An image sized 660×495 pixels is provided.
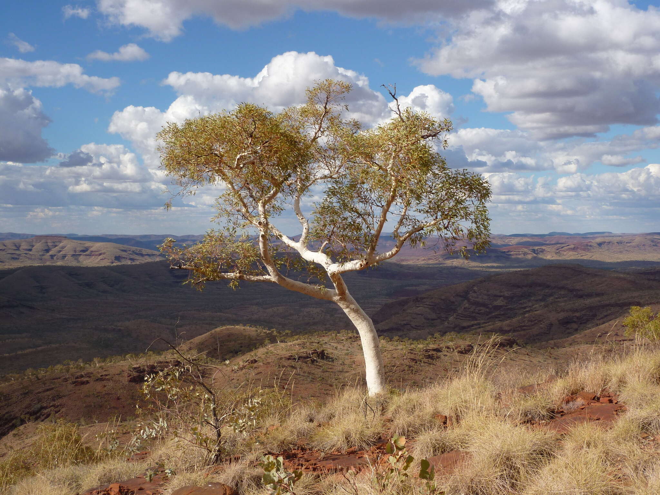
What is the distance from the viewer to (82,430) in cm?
1359

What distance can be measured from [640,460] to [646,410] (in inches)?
59.2

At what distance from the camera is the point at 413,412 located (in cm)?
707

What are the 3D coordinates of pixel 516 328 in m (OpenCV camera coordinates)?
(17.74, 7.67, 41.81)

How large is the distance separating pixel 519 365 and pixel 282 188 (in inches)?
589

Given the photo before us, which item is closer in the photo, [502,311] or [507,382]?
[507,382]

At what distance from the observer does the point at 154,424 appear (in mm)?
5891

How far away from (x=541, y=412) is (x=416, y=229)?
4502 mm

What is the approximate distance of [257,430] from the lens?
279 inches

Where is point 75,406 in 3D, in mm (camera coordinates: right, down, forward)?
(-10366, 6488, 17953)

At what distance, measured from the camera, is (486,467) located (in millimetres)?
4168

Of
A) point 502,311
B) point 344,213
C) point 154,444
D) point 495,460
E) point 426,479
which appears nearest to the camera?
point 426,479

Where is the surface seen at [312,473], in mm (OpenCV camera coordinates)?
(-192, 2426, 4723)

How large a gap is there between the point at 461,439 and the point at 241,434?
3.10m

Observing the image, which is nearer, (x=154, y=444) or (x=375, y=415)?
(x=375, y=415)

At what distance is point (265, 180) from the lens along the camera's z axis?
11.1 metres

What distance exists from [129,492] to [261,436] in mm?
2071

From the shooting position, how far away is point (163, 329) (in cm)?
4622

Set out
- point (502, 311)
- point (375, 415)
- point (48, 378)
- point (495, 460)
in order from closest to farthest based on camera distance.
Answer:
point (495, 460) → point (375, 415) → point (48, 378) → point (502, 311)

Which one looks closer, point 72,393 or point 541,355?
point 72,393

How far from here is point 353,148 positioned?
9.88 meters

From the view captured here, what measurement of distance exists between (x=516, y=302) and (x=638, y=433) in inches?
2217

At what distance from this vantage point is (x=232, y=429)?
21.1 feet
